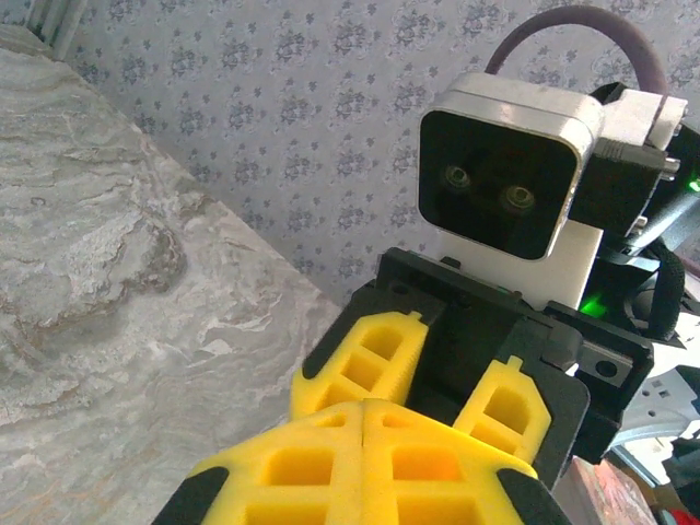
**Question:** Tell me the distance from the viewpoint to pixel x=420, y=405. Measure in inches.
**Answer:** 6.1 in

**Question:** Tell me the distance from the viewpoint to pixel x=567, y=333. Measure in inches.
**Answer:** 5.1 in

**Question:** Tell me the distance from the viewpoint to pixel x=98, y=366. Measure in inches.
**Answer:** 14.5 in

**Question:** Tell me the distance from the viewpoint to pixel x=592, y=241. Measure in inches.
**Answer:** 5.1 in

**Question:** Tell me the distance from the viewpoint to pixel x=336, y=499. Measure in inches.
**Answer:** 2.2 in

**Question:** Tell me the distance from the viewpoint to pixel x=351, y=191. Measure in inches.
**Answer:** 26.6 in

